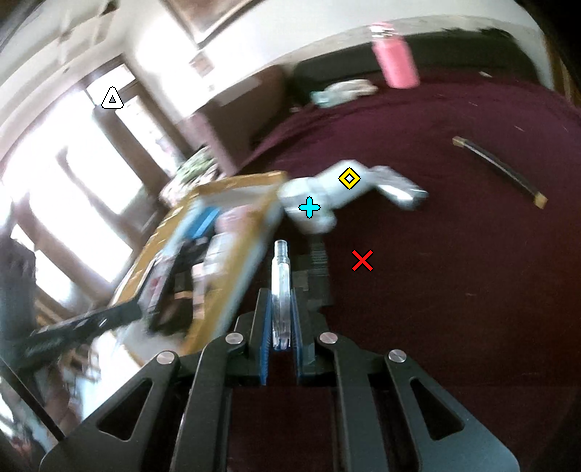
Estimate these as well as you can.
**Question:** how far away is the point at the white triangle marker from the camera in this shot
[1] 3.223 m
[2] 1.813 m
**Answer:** [2] 1.813 m

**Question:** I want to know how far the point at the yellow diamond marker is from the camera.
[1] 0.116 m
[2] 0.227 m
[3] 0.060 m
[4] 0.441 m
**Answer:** [2] 0.227 m

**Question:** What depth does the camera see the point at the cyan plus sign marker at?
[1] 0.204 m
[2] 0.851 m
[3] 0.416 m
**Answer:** [1] 0.204 m

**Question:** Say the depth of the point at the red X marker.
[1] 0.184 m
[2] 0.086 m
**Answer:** [1] 0.184 m

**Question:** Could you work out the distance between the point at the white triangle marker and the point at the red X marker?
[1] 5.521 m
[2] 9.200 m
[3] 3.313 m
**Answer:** [3] 3.313 m

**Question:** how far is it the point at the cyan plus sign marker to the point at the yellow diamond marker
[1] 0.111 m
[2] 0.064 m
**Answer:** [2] 0.064 m

